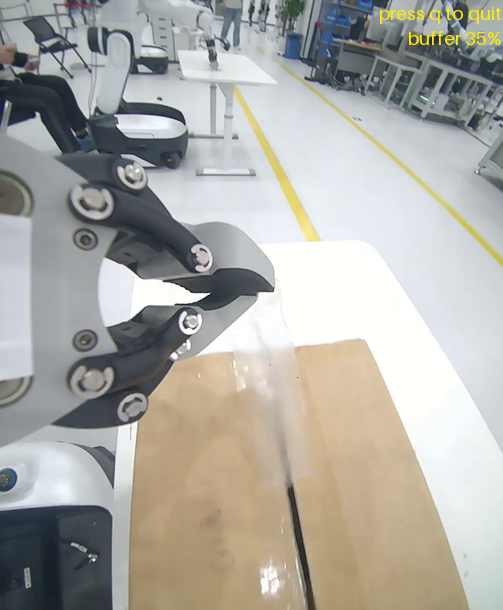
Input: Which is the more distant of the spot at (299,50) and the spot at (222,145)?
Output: The spot at (299,50).
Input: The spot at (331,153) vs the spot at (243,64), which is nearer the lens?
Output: The spot at (243,64).
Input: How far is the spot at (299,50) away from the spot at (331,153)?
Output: 4.46 m.
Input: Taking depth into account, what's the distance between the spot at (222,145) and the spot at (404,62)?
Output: 3.90 m.
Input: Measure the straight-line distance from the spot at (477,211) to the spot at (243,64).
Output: 2.39 m.
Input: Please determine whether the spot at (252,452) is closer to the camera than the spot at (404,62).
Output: Yep.
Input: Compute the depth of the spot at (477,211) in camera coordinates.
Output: 2.03 m.
